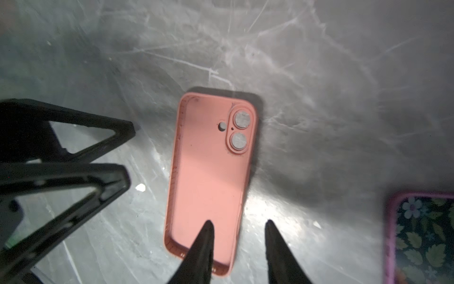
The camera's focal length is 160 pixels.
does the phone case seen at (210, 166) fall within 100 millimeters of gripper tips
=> Yes.
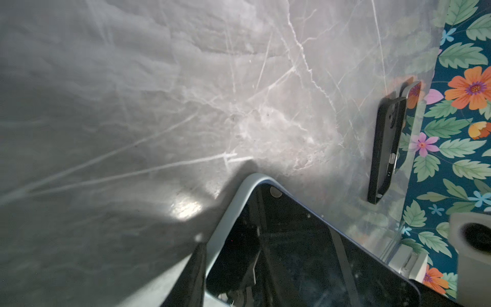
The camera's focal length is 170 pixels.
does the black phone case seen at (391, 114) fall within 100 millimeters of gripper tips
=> No.
